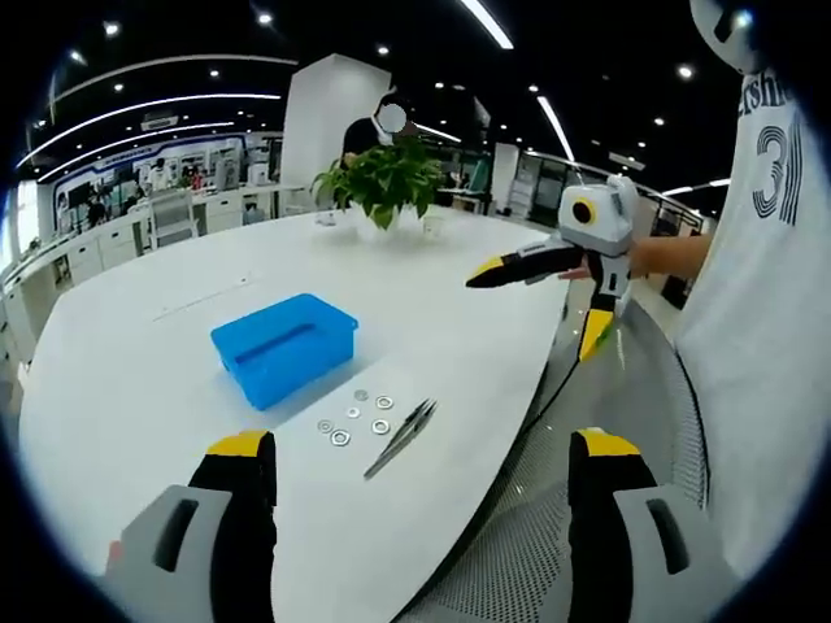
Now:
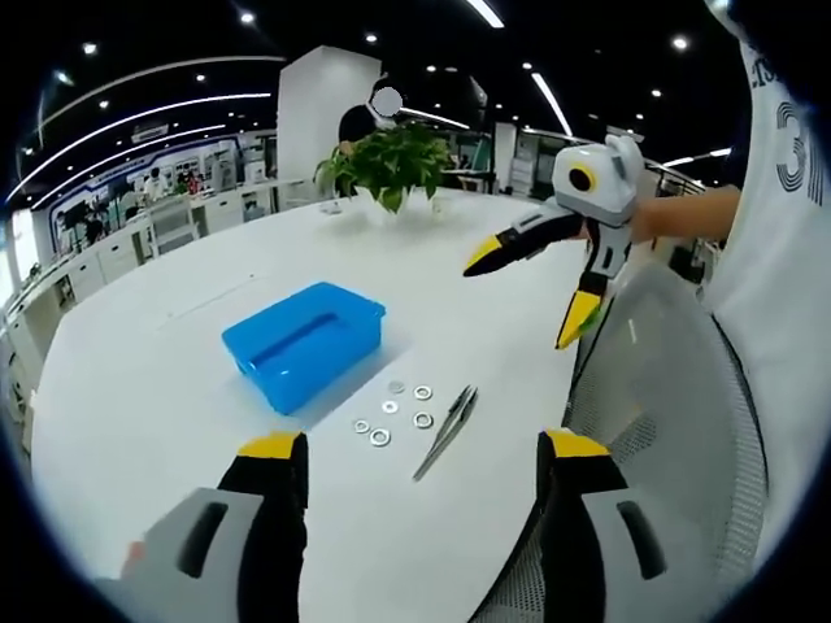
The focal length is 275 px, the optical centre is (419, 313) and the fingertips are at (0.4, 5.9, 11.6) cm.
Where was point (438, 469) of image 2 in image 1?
[389, 471]
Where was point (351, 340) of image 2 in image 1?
[326, 348]
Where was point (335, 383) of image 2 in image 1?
[307, 386]
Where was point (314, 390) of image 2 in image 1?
[289, 390]
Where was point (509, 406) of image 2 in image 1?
[465, 420]
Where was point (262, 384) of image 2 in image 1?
[243, 382]
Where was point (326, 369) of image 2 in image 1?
[300, 373]
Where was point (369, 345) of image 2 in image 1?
[342, 355]
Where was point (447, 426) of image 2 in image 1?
[401, 434]
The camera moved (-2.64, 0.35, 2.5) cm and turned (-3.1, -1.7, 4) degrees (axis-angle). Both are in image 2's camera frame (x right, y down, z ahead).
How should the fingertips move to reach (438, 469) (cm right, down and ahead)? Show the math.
Same point in image 1: (389, 471)
Lens distortion: too large to triangulate
Depth ≈ 20.2 cm
Right of the camera ≈ 1.5 cm
Down from the camera ≈ 13.0 cm
Offset = (right, down, depth) − fingertips = (1.5, 13.0, 20.2) − (0.4, 5.9, 11.6) = (1.1, 7.1, 8.6) cm
Between the fingers? no
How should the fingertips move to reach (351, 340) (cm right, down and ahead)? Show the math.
Same point in image 1: (326, 348)
Lens distortion: too large to triangulate
Depth ≈ 28.5 cm
Right of the camera ≈ -7.3 cm
Down from the camera ≈ 2.9 cm
Offset = (right, down, depth) − fingertips = (-7.3, 2.9, 28.5) − (0.4, 5.9, 11.6) = (-7.7, -3.0, 16.9) cm
Between the fingers? no
